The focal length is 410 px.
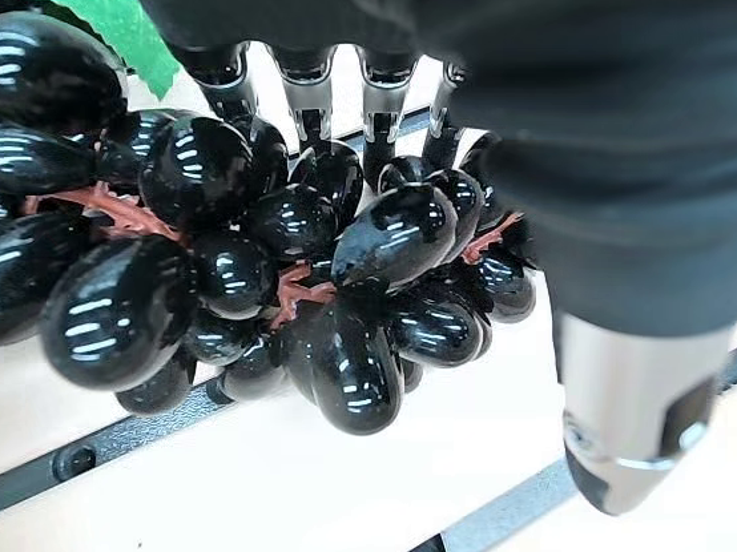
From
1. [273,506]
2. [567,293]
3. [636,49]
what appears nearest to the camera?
[636,49]

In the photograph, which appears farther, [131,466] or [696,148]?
[131,466]

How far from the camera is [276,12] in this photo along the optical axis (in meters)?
0.069

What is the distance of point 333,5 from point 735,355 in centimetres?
24.7

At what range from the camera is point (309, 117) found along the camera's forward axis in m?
0.133

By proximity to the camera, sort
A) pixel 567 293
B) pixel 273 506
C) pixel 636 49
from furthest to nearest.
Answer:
1. pixel 273 506
2. pixel 567 293
3. pixel 636 49

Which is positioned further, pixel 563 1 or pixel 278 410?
pixel 278 410

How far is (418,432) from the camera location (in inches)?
7.28

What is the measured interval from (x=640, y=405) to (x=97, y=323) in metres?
0.106

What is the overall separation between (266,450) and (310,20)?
0.163 metres

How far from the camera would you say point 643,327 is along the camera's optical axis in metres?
0.063

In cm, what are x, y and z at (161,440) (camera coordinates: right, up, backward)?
(-8.8, -7.1, -17.6)

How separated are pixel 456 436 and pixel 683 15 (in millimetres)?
176

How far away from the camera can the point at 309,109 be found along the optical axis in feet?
0.429

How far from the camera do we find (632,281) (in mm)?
59

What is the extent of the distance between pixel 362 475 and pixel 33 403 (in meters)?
0.143

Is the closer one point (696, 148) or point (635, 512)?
point (696, 148)

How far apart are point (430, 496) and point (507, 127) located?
0.550 ft

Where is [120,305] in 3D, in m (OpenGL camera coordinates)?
(-0.053, -0.006, -0.090)

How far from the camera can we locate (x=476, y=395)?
0.192 metres

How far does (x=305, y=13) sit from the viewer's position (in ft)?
0.221

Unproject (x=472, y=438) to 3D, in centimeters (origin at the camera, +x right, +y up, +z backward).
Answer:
(4.8, -7.5, -18.6)

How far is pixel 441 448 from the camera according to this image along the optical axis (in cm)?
18.4
